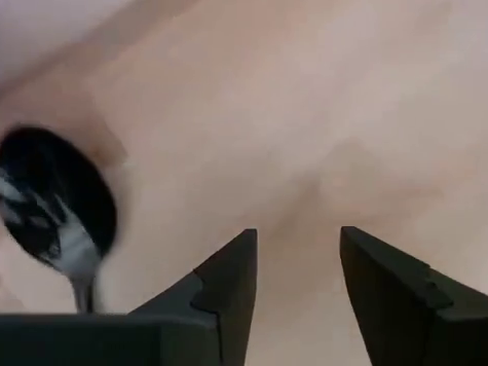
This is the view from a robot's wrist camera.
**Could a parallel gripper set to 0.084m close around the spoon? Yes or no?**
Yes.

